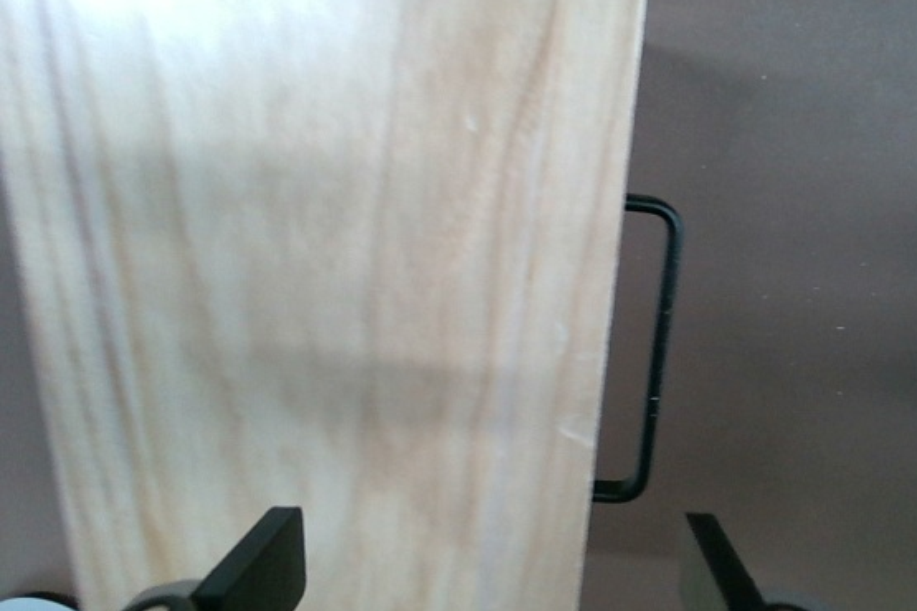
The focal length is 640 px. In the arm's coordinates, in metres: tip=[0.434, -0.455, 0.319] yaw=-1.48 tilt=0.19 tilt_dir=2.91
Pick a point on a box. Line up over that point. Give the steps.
Box: at (331, 301)
Where the gripper would land: (525, 380)
Error right in the picture ≈ -0.082 m
Error up in the picture ≈ 0.036 m
Picture right, in the arm's axes = (cos(yaw), sin(yaw)) = (cos(-1.48), sin(-1.48)) = (0.091, -0.996)
Picture up, in the arm's axes = (-sin(yaw), cos(yaw)) = (0.996, 0.091)
Move = error right × picture right + error up × picture up = -0.082 × (0.091, -0.996) + 0.036 × (0.996, 0.091) = (0.028, 0.085) m
Goal = tip + move = (0.434, -0.455) + (0.028, 0.085) = (0.462, -0.370) m
Length of the move = √(0.028² + 0.085²) = 0.089 m
Lined up before the move (within 0.02 m)? 0.089 ≥ 0.02, so no
